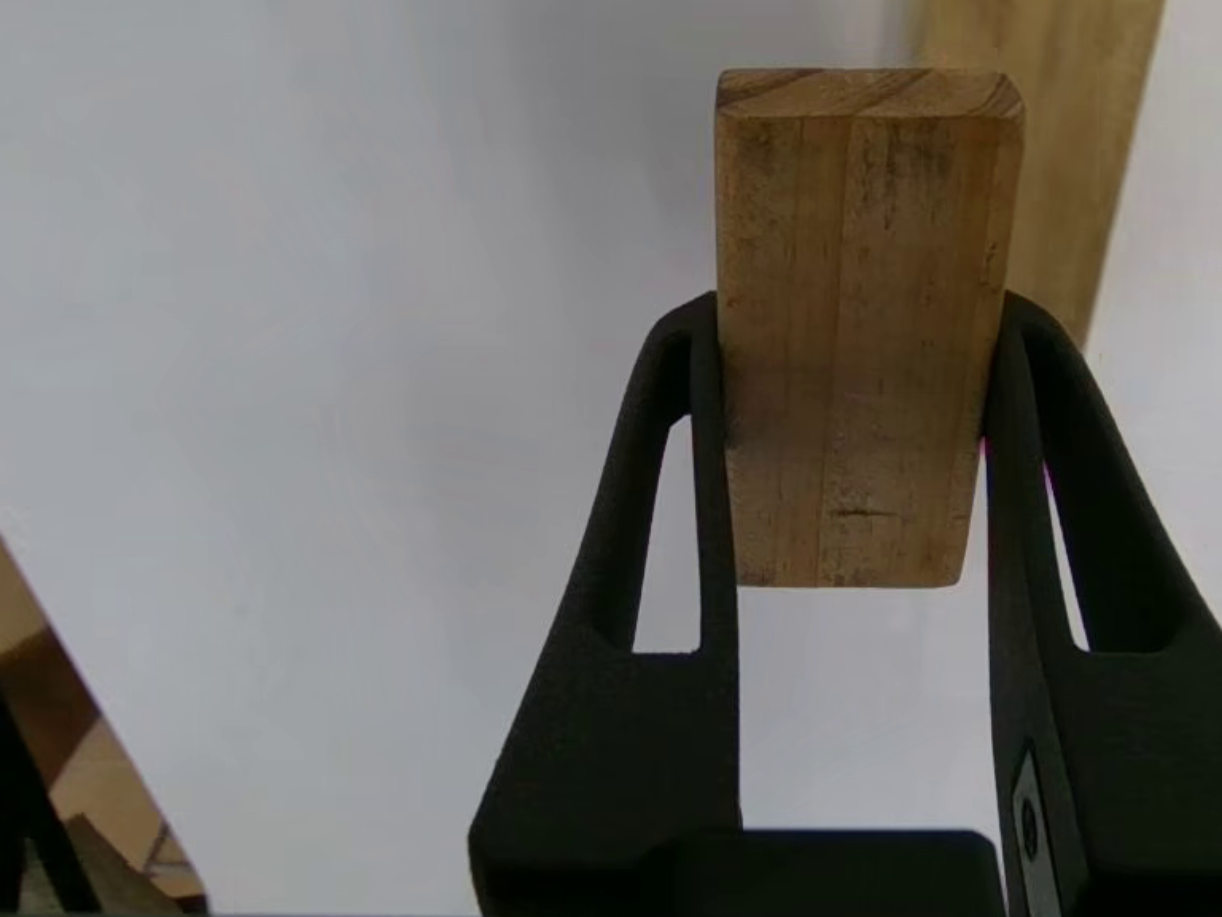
Q: The plank at 866,156: how wide? Roughly is fine. Use a full sentence.
A: The plank at 866,156 has a width of 3 centimetres.
